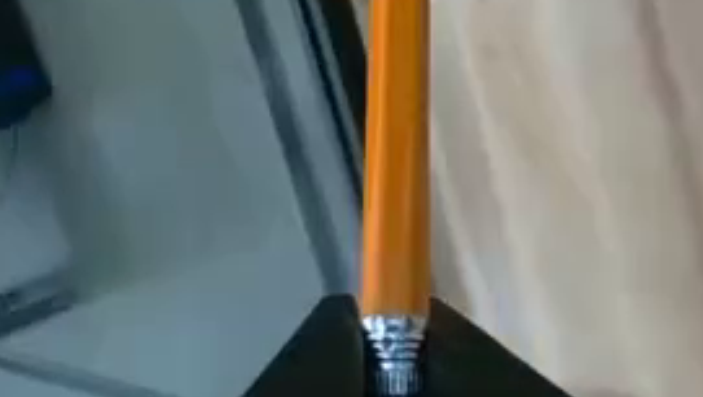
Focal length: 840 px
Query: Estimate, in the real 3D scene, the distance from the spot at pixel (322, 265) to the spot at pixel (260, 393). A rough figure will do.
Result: That's roughly 174 cm.
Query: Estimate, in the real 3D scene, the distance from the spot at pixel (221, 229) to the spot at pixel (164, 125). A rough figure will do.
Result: That's roughly 29 cm.
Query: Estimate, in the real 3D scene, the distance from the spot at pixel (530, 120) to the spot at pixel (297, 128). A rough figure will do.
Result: That's roughly 139 cm.
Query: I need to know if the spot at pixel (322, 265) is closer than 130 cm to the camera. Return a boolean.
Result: false
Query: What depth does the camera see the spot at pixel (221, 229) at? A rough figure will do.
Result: The spot at pixel (221, 229) sits about 202 cm away.
